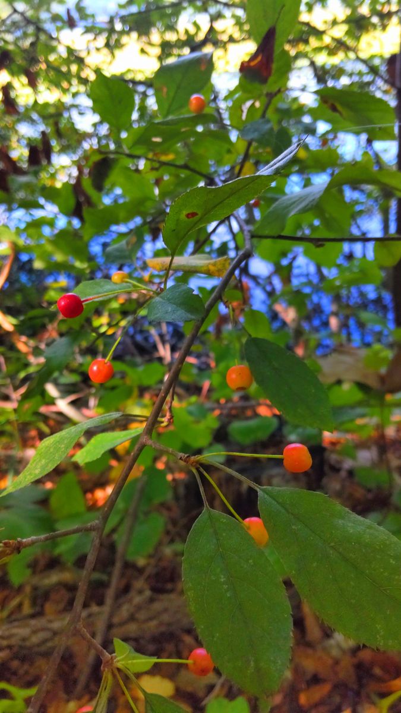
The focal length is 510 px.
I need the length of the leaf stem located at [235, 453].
30 millimeters
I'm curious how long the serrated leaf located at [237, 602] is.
57 millimeters
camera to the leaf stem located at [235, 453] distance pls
169 millimeters
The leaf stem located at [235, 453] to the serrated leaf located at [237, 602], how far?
45 millimeters
